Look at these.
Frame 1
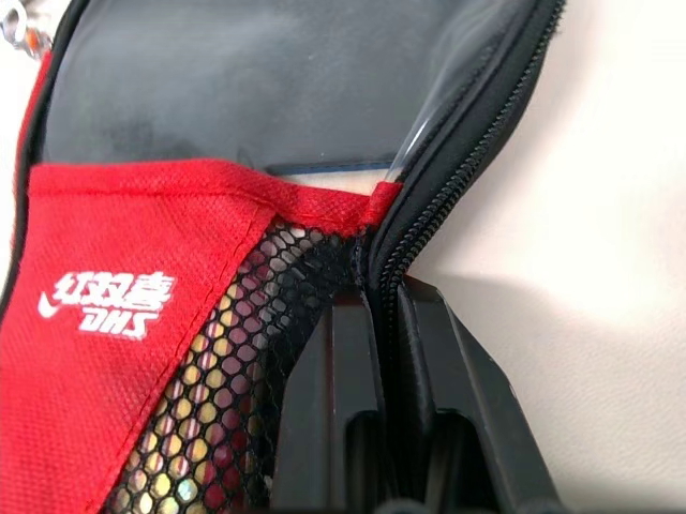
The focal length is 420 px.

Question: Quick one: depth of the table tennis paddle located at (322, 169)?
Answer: Roughly 11.1 centimeters from the viewpoint.

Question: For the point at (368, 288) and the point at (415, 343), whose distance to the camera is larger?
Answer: The point at (368, 288) is the more distant one.

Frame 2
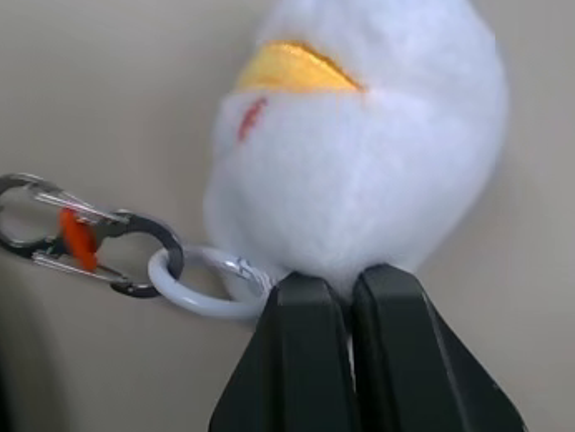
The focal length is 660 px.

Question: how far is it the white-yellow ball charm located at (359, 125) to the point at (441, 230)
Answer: They're about 2.4 centimeters apart.

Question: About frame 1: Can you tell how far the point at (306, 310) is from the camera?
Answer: Around 9.1 centimeters.

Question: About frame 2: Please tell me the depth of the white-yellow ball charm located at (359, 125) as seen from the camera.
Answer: Depth: 9.6 centimeters.

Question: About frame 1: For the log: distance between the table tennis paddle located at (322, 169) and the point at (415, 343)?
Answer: My estimate is 5.8 centimeters.

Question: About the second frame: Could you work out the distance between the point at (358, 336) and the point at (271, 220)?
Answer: Estimated: 2.6 centimeters.

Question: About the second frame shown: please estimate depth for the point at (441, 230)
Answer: Approximately 10.7 centimeters.

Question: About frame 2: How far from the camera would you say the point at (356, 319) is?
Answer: Looks like 7.9 centimeters.

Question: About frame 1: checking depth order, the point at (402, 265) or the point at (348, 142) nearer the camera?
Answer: The nearer one is the point at (402, 265).

